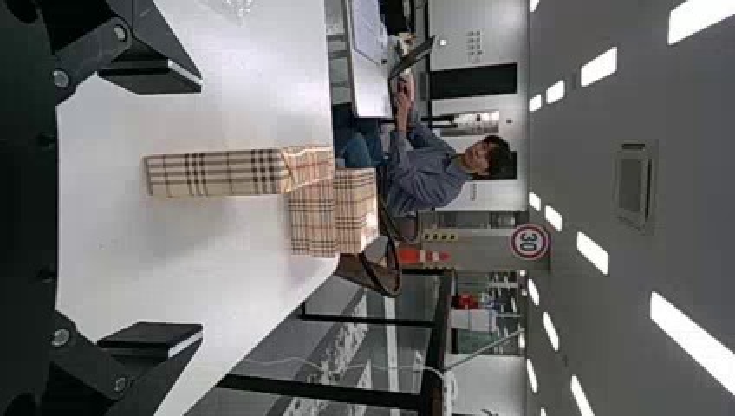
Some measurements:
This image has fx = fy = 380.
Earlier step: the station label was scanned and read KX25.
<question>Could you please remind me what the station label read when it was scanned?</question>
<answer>KX25</answer>
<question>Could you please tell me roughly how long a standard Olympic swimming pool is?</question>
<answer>A standard Olympic swimming pool is 50 metres long.</answer>
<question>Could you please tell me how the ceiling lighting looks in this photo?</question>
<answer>Bright white rectangular lights</answer>
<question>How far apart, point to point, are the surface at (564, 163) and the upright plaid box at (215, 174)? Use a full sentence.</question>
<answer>Between the surface at (564, 163) and the upright plaid box at (215, 174), the distance is 706 cm.</answer>
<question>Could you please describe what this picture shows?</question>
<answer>It is a sideways view of a white table with plaid boxes on it between dark gripper jaws, with a person seated at a laptop in the background of an indoor space.</answer>
